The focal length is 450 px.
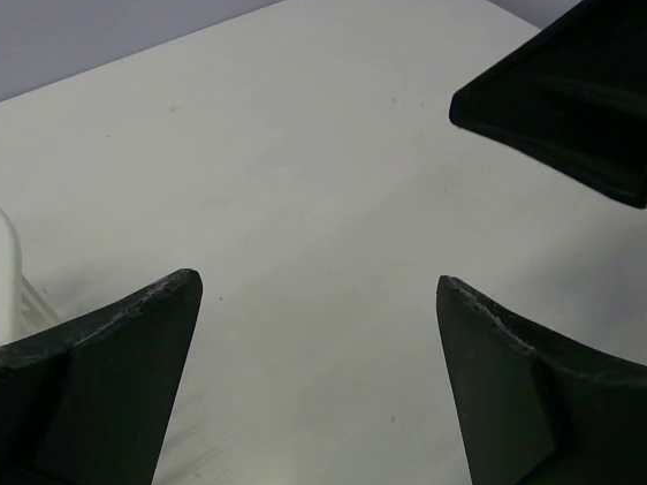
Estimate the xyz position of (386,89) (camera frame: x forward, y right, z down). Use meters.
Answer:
(0.572, 0.080, -0.196)

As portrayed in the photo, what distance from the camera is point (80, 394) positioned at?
0.277 ft

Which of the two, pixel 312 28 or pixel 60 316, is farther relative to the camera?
pixel 312 28

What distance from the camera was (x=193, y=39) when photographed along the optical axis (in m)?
0.641

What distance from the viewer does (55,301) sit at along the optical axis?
1.331ft

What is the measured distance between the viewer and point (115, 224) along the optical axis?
45.4 centimetres

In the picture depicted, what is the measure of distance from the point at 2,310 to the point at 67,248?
0.236m

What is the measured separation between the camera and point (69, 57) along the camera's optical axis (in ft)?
1.939

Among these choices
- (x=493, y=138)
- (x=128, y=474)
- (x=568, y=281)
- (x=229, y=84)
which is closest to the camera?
(x=128, y=474)

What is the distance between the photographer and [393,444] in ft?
1.095

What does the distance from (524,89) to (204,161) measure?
0.407 meters

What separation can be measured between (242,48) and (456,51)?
30.0 centimetres

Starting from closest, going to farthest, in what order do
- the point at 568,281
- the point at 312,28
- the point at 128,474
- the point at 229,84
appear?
the point at 128,474 → the point at 568,281 → the point at 229,84 → the point at 312,28

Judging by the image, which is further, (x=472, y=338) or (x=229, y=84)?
(x=229, y=84)

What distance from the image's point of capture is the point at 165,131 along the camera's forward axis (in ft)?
1.740

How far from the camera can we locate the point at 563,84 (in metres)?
0.136

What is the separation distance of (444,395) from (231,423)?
6.50 inches

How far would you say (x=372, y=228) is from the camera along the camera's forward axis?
44.6 centimetres

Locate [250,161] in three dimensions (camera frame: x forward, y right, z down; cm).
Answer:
(50.0, -8.0, -8.9)

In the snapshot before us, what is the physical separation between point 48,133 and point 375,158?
384mm

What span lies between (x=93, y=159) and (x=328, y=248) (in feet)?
0.948

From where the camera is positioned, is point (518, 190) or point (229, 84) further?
point (229, 84)

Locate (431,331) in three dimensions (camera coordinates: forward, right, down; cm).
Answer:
(38.4, 9.2, 7.5)
